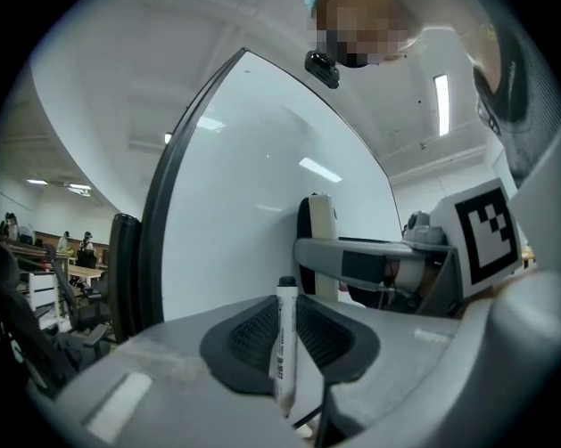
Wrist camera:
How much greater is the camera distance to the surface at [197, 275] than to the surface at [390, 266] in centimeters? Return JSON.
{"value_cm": 2.4}

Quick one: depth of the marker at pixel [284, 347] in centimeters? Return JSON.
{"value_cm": 8.9}

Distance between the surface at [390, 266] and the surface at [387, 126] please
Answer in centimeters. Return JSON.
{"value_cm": 338.7}

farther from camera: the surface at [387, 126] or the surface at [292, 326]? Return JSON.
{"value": "surface at [387, 126]"}

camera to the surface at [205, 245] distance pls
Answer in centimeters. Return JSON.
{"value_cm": 10.5}

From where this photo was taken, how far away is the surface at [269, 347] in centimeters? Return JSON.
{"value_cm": 8.3}

